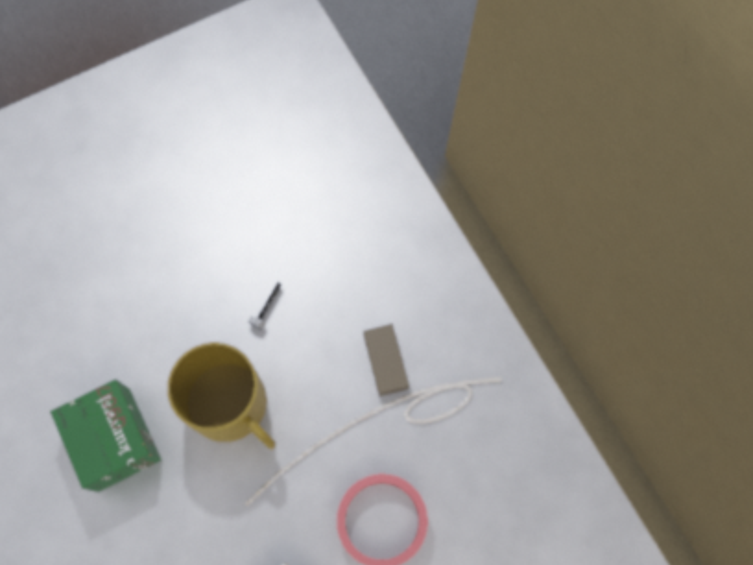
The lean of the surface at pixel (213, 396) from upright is 90°.
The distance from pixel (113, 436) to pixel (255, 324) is 18.6 cm.
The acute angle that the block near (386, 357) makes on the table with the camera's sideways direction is 76°.
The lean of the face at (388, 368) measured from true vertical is 90°.
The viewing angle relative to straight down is 18°.
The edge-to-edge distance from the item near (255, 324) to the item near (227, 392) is 4.2 cm.
